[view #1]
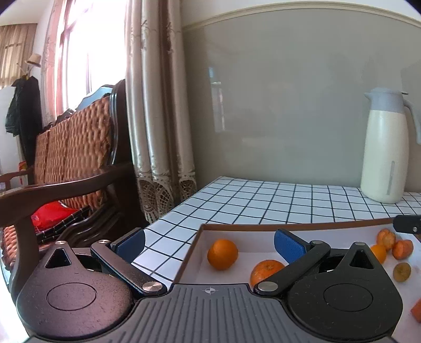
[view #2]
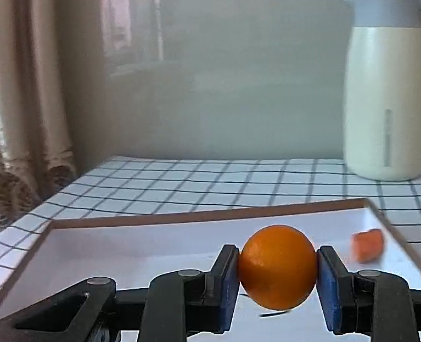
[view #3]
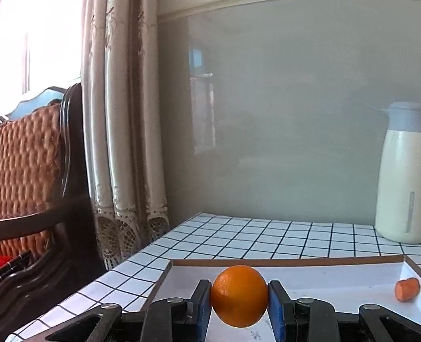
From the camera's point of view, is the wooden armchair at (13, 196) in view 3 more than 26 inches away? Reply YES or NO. YES
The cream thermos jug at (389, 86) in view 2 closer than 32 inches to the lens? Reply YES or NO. YES
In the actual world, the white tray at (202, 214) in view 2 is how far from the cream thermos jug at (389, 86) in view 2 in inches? 12.1 inches
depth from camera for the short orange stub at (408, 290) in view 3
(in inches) 11.6 inches
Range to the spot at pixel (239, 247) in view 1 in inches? 10.5 inches
